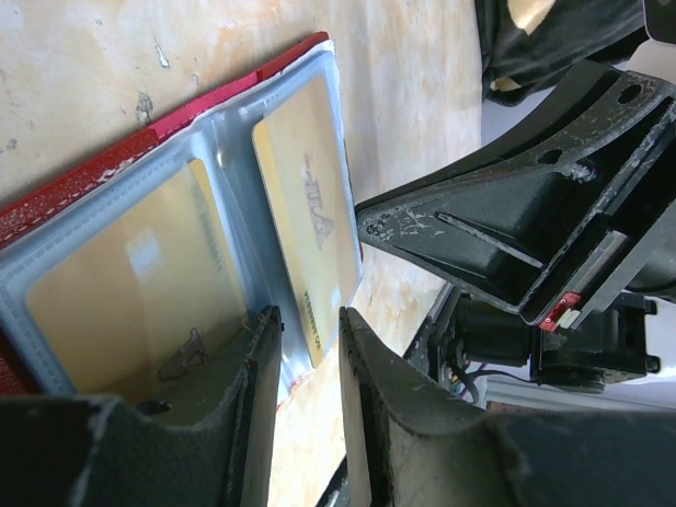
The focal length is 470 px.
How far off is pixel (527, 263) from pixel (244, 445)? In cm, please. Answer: 16.0 centimetres
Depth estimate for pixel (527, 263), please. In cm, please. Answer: 20.6 centimetres
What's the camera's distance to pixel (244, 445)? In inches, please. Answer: 3.2 inches
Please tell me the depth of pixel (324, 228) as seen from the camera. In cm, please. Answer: 16.6 centimetres
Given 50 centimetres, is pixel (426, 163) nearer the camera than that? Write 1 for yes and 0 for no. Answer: 1
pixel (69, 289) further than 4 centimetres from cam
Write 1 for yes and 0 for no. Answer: 1
